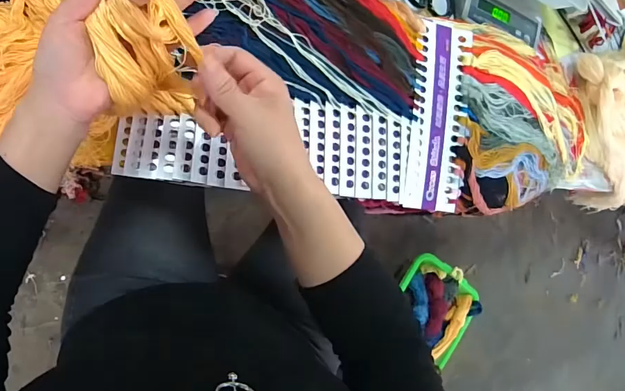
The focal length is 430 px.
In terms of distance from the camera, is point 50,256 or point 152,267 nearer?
point 152,267

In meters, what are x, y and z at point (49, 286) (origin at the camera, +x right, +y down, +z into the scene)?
(-0.705, 0.255, 0.981)

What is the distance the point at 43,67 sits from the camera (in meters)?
0.246

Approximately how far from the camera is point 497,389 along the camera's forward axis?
1600 mm

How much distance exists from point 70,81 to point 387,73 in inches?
14.35

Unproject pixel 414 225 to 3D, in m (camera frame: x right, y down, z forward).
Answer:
(0.331, 0.094, 1.352)

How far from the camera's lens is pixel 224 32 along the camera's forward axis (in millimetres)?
457

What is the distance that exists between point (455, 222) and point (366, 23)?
108.1 cm

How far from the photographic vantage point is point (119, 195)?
56.3cm

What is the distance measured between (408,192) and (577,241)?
1851mm

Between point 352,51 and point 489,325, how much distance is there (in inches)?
56.91

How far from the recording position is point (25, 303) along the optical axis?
3.112ft

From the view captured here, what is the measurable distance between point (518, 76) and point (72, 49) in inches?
22.61

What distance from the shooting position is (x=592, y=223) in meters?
1.916

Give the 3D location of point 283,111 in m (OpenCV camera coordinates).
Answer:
(-0.020, -0.061, 0.307)

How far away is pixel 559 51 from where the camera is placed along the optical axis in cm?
79.4

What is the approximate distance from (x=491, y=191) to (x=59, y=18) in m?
0.581

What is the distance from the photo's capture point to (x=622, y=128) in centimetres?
73.1

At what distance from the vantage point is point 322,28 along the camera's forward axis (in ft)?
1.557
